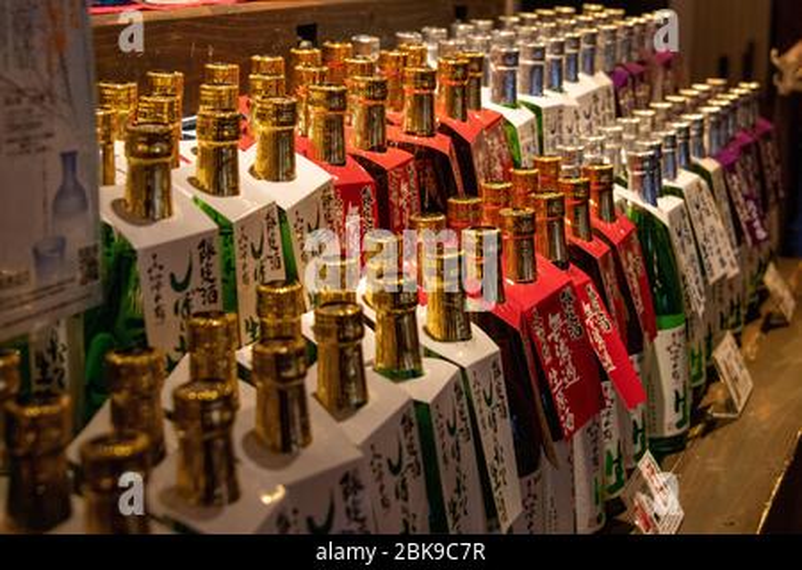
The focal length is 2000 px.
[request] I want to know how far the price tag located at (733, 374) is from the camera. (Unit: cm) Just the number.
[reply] 206.1
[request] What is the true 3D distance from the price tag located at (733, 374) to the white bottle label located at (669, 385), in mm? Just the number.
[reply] 195
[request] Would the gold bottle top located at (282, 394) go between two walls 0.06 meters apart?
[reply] Yes
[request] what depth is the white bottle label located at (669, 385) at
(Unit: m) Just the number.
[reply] 1.888
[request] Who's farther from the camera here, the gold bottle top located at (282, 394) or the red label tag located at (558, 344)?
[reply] red label tag
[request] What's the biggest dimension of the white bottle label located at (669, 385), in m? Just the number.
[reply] 0.105
